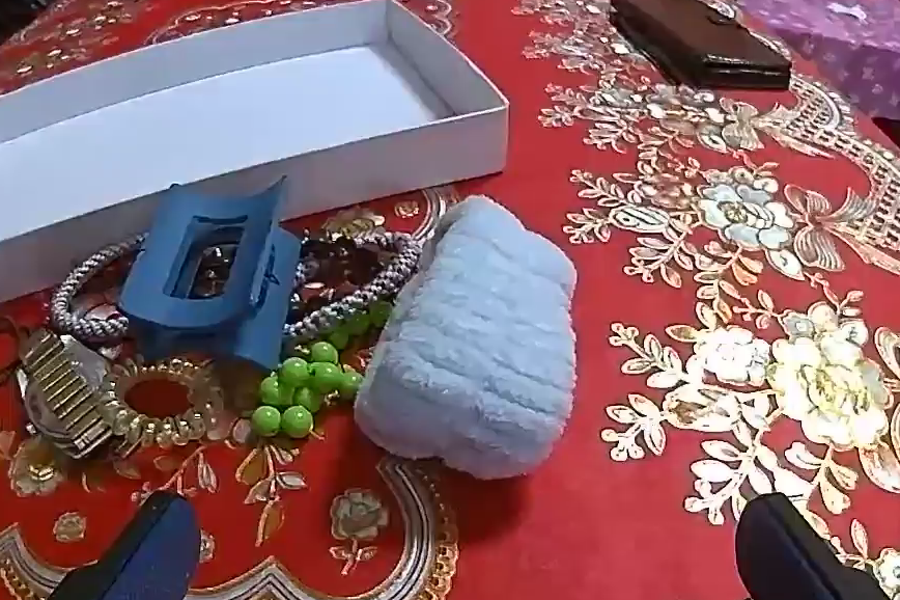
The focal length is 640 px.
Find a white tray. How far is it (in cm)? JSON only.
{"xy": [193, 119], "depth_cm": 34.8}
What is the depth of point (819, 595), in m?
0.075
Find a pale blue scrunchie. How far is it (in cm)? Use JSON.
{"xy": [472, 338], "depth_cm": 15.3}
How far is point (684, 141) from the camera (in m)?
0.321
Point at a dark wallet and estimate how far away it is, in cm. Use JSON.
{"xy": [700, 43], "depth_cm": 38.8}
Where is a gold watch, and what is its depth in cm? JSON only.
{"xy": [69, 401], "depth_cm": 18.0}
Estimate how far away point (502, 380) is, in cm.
15.1
